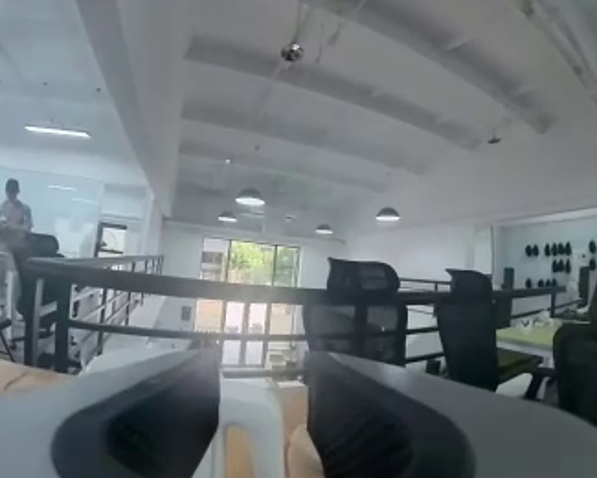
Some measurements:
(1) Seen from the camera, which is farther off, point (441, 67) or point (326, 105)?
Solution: point (326, 105)
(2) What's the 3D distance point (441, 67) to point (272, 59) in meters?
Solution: 2.10m
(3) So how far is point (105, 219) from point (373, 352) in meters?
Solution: 5.38m
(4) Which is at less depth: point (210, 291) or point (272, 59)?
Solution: point (210, 291)
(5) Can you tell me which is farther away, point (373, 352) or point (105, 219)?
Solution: point (105, 219)
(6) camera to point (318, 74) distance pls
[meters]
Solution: 3.41m
